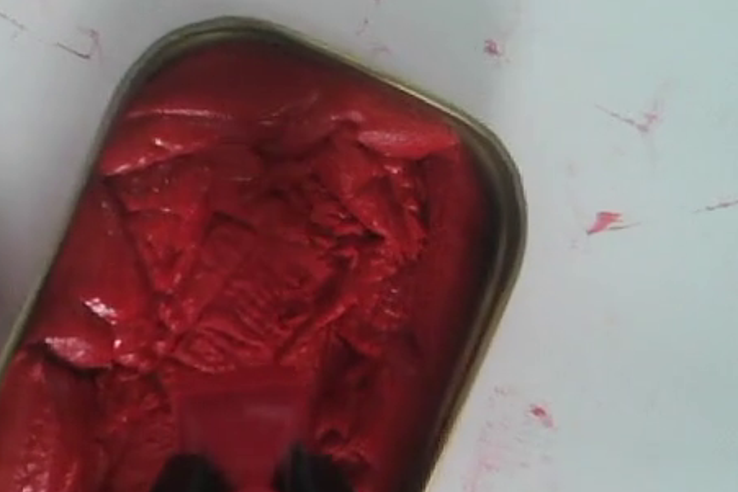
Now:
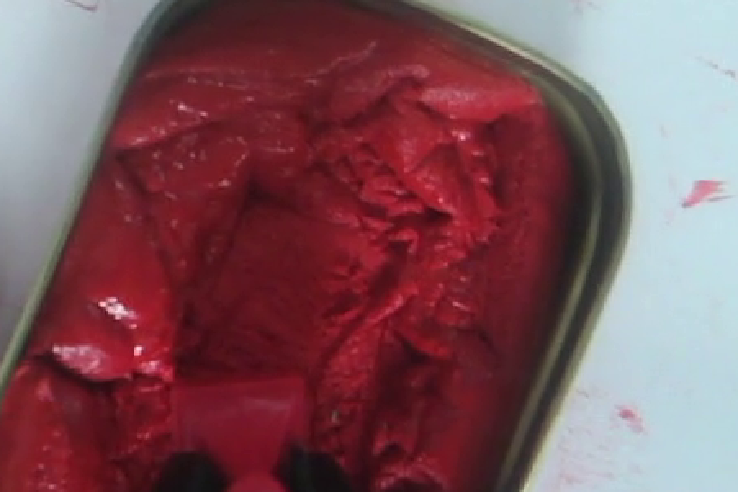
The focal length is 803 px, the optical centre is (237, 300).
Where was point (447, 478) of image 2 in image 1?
[376, 459]
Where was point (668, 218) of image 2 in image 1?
[573, 243]
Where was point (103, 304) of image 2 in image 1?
[89, 303]
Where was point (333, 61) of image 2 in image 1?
[285, 106]
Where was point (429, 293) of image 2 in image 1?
[366, 302]
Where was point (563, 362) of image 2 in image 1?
[479, 362]
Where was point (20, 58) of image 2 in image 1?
[26, 98]
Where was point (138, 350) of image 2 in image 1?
[117, 344]
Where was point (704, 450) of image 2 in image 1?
[605, 443]
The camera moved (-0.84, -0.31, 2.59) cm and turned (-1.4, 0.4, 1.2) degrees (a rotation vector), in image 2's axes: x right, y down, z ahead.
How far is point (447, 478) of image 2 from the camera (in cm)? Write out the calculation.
In image 1: (376, 459)
Lens distortion: small
Corrected for the turn = (376, 459) rotated by (1.4, -0.4, -1.2) degrees = (373, 436)
Disparity in x = 373 - 447 = -74 px
Pixels from centre = 373 - 237 = 136 px
Depth = (focal length * move right - pixels from centre * move ahead) / disparity = (803 * (-0.84) - 136 * 2.59) / (-74) = (-674.52 - 352.24) / (-74) = -1026.76 / (-74) = 13.9 cm
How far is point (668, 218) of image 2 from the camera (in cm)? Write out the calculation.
In image 1: (573, 243)
Lens distortion: small
Corrected for the turn = (573, 243) rotated by (1.4, -0.4, -1.2) degrees = (566, 216)
Disparity in x = 566 - 668 = -102 px
Pixels from centre = 566 - 237 = 329 px
Depth = (focal length * move right - pixels from centre * move ahead) / disparity = (803 * (-0.84) - 329 * 2.59) / (-102) = (-674.52 - 852.11) / (-102) = -1526.63 / (-102) = 15.0 cm
